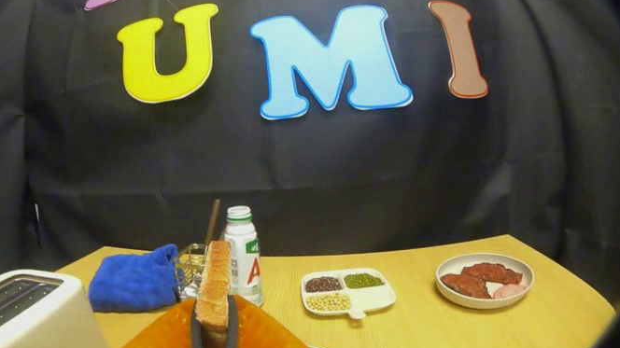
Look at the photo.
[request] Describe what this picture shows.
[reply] A gripper holds a slice of bread over a wooden table with a toaster, a blue cloth, a bottle and dishes of food, in front of a black backdrop with colourful letters.
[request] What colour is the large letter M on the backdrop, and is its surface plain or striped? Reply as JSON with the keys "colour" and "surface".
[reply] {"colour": "light blue", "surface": "plain"}
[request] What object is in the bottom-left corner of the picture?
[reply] A white toaster
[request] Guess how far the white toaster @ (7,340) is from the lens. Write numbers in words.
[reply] Four inches
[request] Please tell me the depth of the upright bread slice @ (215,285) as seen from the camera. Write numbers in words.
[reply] Five inches
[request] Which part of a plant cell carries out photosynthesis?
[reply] The chloroplast
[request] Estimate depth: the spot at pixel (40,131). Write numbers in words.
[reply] Twenty-eight inches
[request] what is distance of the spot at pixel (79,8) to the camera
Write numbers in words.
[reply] Twenty-six inches
